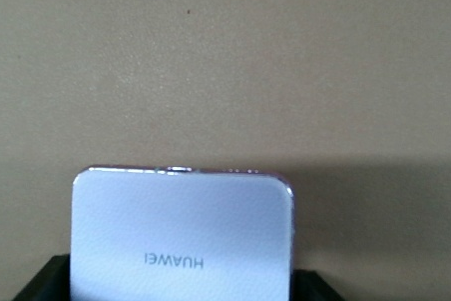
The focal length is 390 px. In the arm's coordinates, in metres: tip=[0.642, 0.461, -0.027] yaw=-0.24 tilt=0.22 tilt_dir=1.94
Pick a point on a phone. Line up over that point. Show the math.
Phone: pixel (182, 250)
Spot straight below the gripper: (191, 267)
Gap right in the image ≈ 0.005 m (as if seen from straight overhead; perspective puts the point's pixel left of the landing spot)
Gap up in the image ≈ 0.018 m
Image right, in the arm's axes = (cos(yaw), sin(yaw)) = (cos(-0.24), sin(-0.24)) = (0.971, -0.238)
Image up, in the arm's axes = (-sin(yaw), cos(yaw)) = (0.238, 0.971)
Move = gap right · image right + gap up · image up = 0.005 · (0.971, -0.238) + 0.018 · (0.238, 0.971) = (0.009, 0.016) m
Target = tip + move = (0.642, 0.461) + (0.009, 0.016) = (0.651, 0.477) m
Length of the move = √(0.009² + 0.016²) = 0.018 m
Lined up before the move (within 0.02 m)? 0.018 < 0.02, so yes
